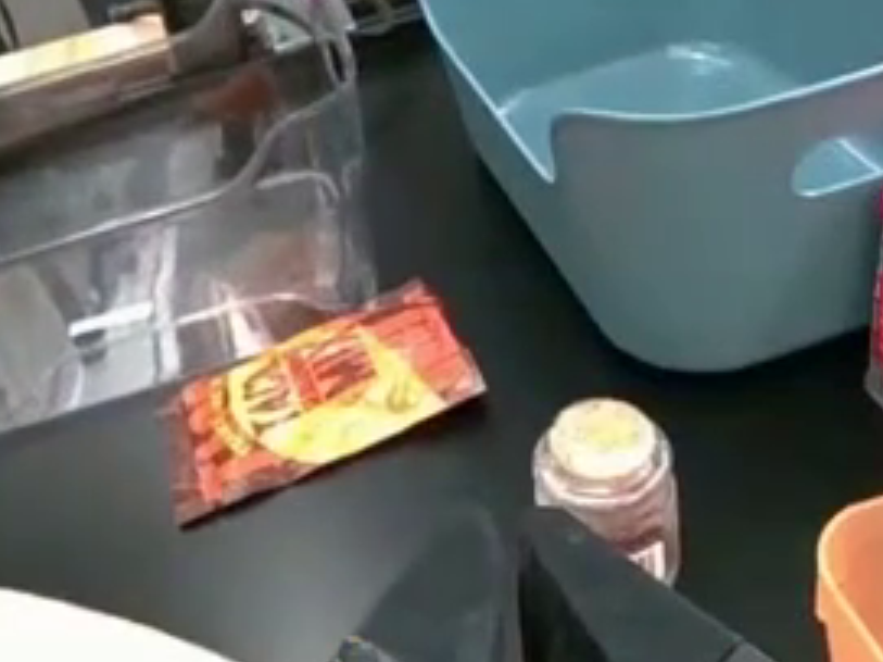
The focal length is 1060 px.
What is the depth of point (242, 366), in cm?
42.8
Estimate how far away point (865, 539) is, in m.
0.26
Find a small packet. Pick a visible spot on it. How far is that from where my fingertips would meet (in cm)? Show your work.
Where the fingertips would meet: at (527, 558), depth ≈ 10.9 cm
Small packet: at (376, 370), depth ≈ 40.6 cm
Ahead = object depth − fingertip depth = 40.6 − 10.9 = 29.7 cm
Right of the fingertips ≈ -2.9 cm
Down from the fingertips ≈ -2.1 cm
Straight-line distance = √(ahead² + right² + down²) = √(29.7² + (-2.9)² + (-2.1)²) = 29.9 cm
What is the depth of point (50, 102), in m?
0.62
